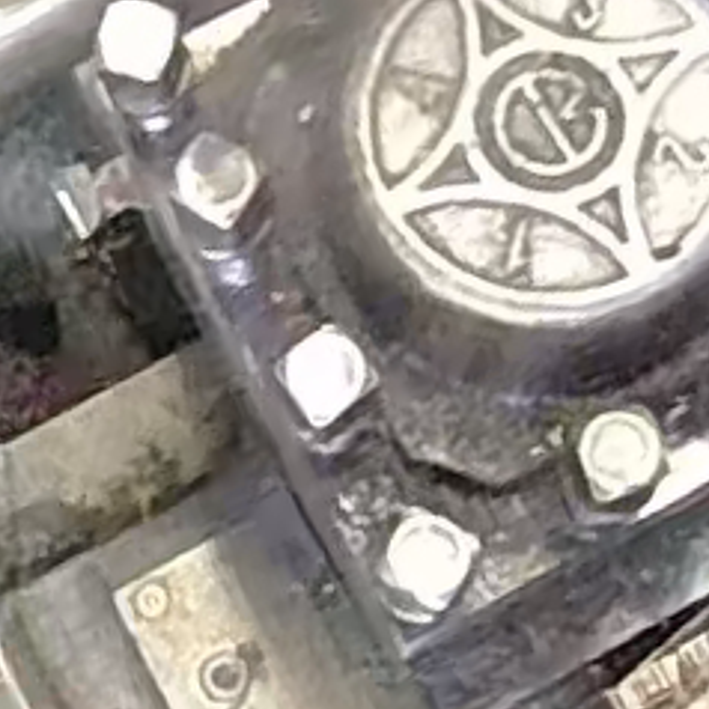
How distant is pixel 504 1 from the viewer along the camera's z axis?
0.34 m

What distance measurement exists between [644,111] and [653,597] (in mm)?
165

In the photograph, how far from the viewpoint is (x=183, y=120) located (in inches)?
15.11

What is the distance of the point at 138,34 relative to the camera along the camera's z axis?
356 millimetres

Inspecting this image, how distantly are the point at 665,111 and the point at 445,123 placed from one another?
0.04 m

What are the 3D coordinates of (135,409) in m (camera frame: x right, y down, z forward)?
(-0.076, 0.019, 0.577)

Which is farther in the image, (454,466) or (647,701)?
(647,701)

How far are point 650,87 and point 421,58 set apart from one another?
0.152 ft

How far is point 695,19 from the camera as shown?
33.5 cm

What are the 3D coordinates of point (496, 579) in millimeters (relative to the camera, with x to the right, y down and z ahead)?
(31, 49, 359)

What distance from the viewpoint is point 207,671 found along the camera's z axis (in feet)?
1.71

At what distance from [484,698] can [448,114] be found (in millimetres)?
186

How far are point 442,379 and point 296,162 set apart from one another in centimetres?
5.9

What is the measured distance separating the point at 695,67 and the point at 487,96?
42mm

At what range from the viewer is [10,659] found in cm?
52.7

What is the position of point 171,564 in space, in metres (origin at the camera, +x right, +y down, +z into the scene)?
(-0.058, 0.067, 0.528)

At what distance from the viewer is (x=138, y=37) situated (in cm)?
35.6

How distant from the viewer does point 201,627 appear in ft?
1.72

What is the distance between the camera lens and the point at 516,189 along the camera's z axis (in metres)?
0.33
